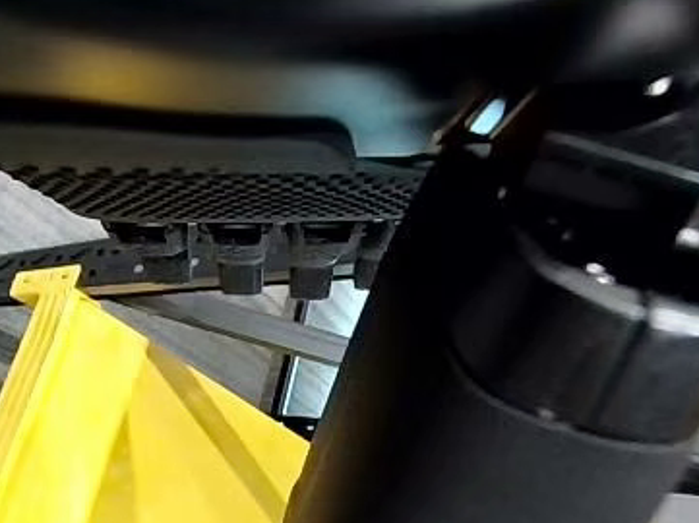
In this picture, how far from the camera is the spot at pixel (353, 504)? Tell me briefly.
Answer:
Somewhere near 76 mm.
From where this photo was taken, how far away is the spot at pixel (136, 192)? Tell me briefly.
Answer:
Maybe 91 mm.
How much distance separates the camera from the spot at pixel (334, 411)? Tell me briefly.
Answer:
Maybe 82 mm.
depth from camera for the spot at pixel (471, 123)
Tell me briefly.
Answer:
65 mm, roughly.
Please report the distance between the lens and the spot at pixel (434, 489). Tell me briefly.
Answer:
Depth: 69 mm.
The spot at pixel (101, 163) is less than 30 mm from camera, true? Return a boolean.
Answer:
false
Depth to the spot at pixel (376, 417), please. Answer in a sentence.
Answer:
Its depth is about 73 mm.
